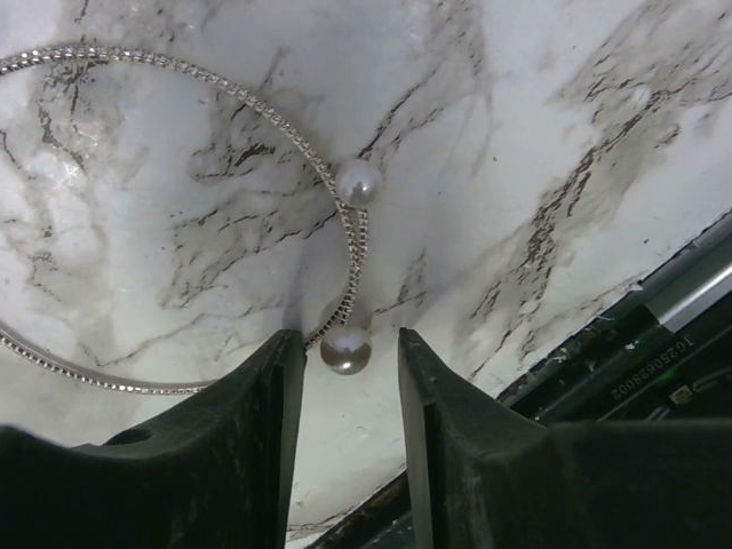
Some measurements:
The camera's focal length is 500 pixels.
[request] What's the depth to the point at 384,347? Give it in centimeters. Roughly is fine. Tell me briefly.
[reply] Depth: 16 cm.
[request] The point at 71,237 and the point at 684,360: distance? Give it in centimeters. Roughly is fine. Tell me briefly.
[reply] They're about 20 cm apart.
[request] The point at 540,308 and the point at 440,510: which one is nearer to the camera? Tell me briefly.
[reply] The nearer one is the point at 440,510.
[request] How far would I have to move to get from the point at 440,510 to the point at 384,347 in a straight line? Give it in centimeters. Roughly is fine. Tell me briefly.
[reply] Looks like 9 cm.
